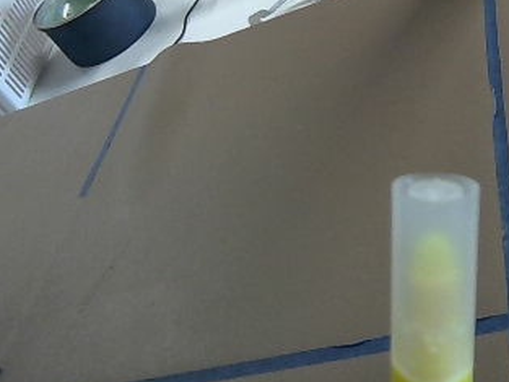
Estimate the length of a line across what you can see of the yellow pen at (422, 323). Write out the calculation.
Actual span ≈ 1.4 cm
Opposite edges: (392, 323), (474, 324)
Apparent span = sqrt((474 - 392)^2 + (324 - 323)^2) = 82 px
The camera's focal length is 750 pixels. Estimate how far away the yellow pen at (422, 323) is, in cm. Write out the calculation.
Distance = focal length * actual span / apparent span = 750 * 1.4 / 82 = 12.8 cm
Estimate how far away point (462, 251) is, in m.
0.13
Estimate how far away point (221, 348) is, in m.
0.48
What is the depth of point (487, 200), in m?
0.47
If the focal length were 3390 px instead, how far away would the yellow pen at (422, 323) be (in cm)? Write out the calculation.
Distance = focal length * actual span / apparent span = 3390 * 1.4 / 82 = 57.9 cm
